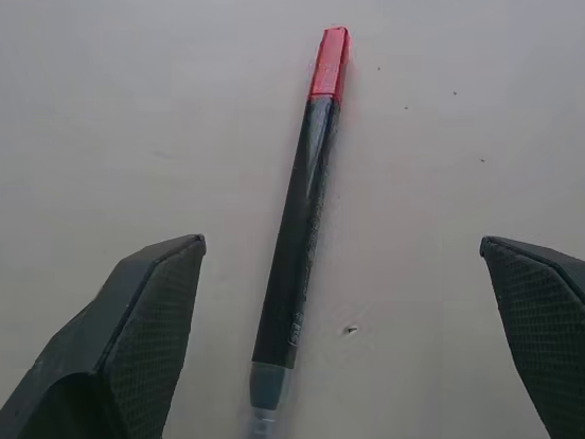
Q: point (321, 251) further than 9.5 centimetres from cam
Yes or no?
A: yes
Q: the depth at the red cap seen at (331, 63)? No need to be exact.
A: around 14 centimetres
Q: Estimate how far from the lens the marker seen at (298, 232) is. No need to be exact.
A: around 12 centimetres
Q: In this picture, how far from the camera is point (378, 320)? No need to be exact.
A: around 11 centimetres
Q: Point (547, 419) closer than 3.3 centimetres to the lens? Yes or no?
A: no
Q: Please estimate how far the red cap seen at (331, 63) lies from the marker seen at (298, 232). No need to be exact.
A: around 6 centimetres
